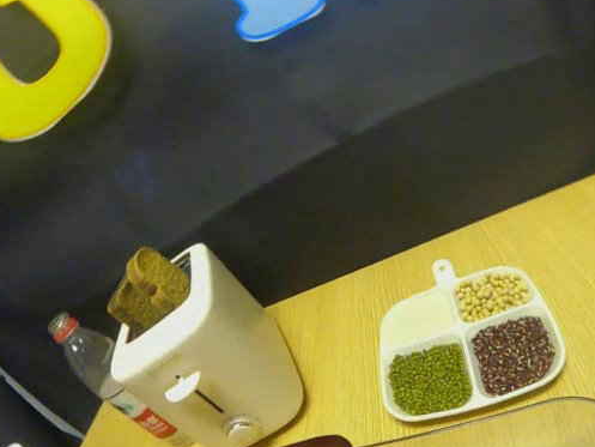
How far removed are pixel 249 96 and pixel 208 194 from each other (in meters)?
0.143

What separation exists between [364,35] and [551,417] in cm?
42.5

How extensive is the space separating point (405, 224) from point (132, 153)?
34.8 cm

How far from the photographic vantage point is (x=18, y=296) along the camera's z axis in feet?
1.819

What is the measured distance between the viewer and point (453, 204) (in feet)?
1.421

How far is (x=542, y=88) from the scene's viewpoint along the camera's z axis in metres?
0.352

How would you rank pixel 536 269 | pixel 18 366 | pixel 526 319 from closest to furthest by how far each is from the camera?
pixel 526 319 → pixel 536 269 → pixel 18 366

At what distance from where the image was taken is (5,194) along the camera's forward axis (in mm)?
478

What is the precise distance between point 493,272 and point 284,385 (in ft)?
0.777

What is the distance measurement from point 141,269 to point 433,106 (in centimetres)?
35.6

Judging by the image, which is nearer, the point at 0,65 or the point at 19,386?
the point at 0,65

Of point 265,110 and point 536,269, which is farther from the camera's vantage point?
point 265,110

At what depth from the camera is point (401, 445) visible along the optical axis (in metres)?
0.234

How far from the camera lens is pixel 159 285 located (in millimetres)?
326

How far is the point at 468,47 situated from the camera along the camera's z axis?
13.88 inches

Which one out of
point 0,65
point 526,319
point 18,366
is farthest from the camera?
point 18,366

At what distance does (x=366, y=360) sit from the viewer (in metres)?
0.349

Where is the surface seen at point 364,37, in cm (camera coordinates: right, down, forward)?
(7.2, -23.1, 36.7)

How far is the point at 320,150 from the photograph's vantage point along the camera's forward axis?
424mm

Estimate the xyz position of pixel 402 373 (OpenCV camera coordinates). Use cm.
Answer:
(9.2, 14.1, 29.5)

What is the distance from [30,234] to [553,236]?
2.317 ft

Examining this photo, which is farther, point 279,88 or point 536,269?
point 279,88

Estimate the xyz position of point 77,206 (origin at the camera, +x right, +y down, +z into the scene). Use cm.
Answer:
(-30.5, -4.0, 47.7)
